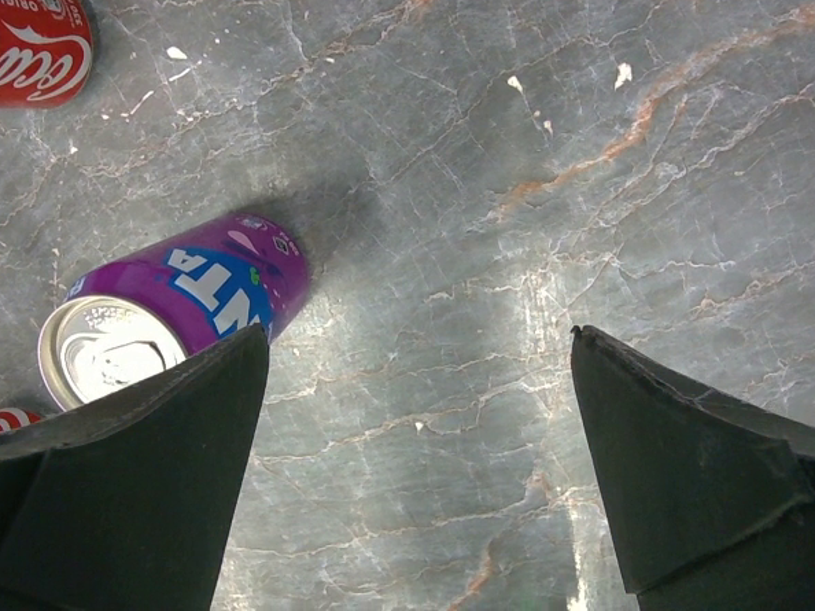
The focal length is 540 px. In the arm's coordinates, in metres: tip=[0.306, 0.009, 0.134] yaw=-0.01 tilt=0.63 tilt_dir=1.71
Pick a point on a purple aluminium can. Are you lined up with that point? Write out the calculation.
Purple aluminium can: at (179, 297)
Going straight down, the gripper lands at: (446, 251)
Offset right in the image ≈ -0.082 m
Offset up in the image ≈ 0.005 m (measured parallel to the ground, though from here the point appears below the landing spot)
Image right, in the arm's axes = (cos(yaw), sin(yaw)) = (cos(-0.01), sin(-0.01)) = (1.000, -0.010)
Image up, in the arm's axes = (-sin(yaw), cos(yaw)) = (0.010, 1.000)
Move = offset right × image right + offset up × image up = -0.082 × (1.000, -0.010) + 0.005 × (0.010, 1.000) = (-0.082, 0.006) m
Target = tip + move = (0.306, 0.009) + (-0.082, 0.006) = (0.224, 0.015) m
Length of the move = √((-0.082)² + 0.006²) = 0.082 m
Lined up (within 0.02 m)? 0.082 ≥ 0.02, so no
